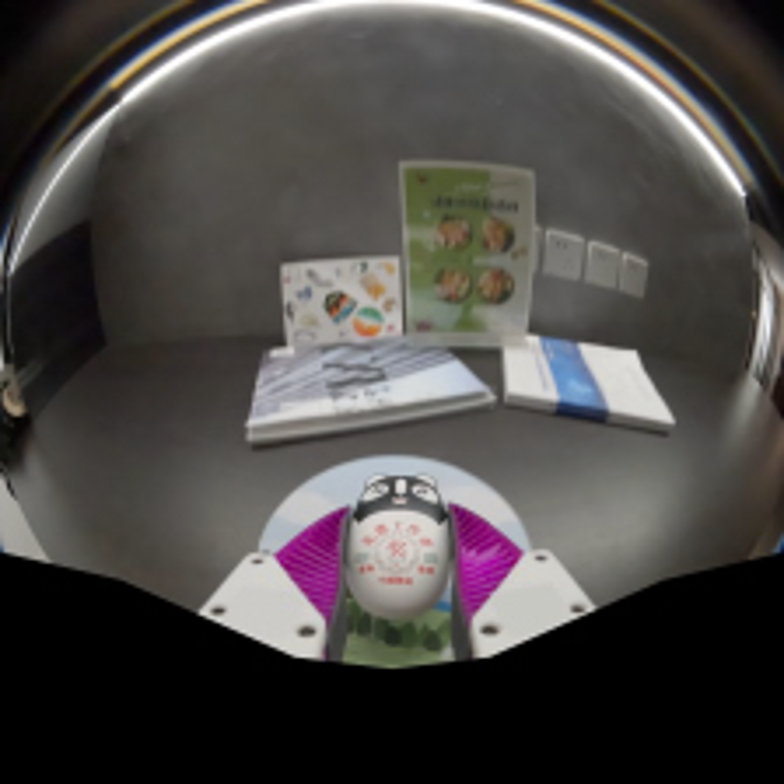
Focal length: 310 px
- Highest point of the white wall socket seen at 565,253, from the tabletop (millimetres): 234
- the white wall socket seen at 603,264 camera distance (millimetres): 480
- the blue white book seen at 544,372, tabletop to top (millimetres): 31
